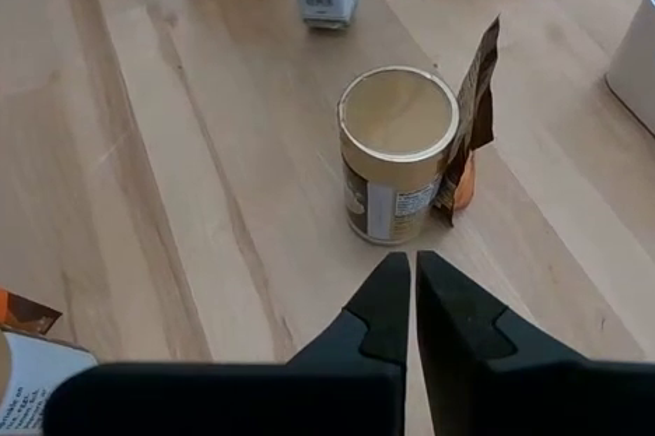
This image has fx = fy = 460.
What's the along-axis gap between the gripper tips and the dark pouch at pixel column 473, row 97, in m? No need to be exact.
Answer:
~0.14 metres
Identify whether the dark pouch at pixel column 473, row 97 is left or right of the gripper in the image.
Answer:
right
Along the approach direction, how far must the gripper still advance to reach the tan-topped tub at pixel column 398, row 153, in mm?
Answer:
~107 millimetres
